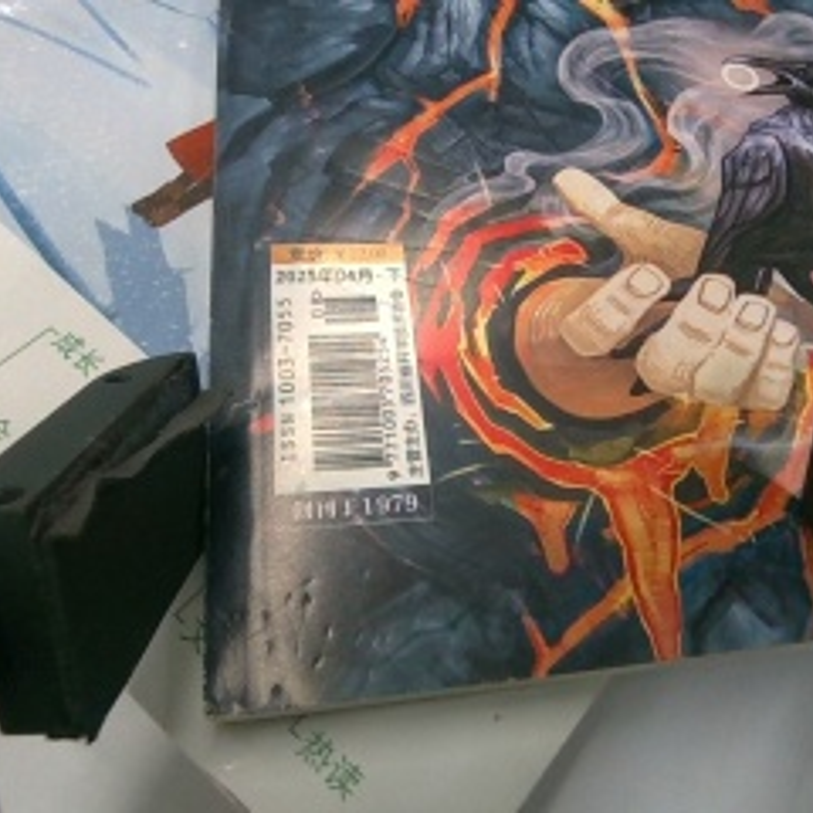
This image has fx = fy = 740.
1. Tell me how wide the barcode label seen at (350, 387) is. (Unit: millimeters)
Somewhere near 18 mm.
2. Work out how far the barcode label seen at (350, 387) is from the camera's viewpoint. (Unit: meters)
0.094 m, roughly.
